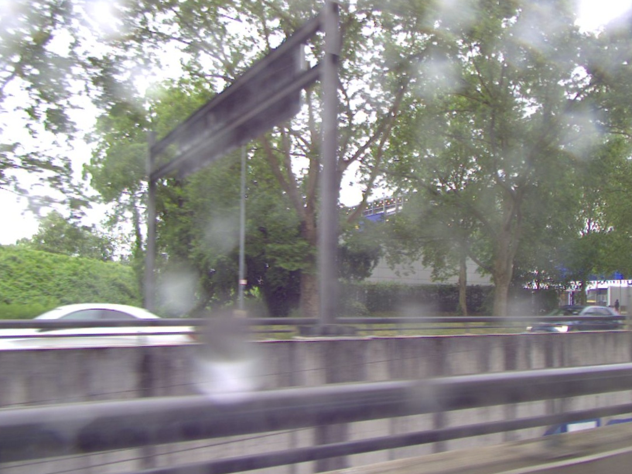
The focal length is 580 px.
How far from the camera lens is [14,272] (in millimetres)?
42607

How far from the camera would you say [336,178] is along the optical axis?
1154 centimetres

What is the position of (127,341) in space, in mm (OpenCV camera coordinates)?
(-3042, 1635, 9171)

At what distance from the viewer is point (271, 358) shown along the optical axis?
10.5 metres

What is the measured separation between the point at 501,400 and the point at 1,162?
65.8 ft

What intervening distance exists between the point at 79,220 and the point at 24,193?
235cm

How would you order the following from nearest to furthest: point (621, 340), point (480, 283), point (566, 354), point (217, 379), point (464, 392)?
point (217, 379)
point (464, 392)
point (566, 354)
point (621, 340)
point (480, 283)

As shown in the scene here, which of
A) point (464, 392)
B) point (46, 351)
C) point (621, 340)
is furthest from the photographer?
point (621, 340)

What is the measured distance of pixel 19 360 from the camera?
832cm

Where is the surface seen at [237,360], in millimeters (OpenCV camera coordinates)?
(-1404, 2109, 10135)

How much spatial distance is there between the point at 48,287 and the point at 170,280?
13.1 meters

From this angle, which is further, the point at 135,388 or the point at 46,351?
the point at 135,388

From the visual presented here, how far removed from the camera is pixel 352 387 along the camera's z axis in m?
11.2

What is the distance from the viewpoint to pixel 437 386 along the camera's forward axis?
1255 cm

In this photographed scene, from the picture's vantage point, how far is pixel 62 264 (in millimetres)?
53574

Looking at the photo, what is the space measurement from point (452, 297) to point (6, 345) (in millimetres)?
50388

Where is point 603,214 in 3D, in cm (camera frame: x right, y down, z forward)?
(2737, -202, 5597)

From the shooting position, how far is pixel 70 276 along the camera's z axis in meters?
50.8

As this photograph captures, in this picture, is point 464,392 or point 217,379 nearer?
point 217,379

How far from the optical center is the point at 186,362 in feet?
31.7

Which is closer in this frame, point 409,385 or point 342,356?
point 342,356

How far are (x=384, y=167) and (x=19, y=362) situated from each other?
111 feet

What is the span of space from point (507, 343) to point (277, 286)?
30.7m
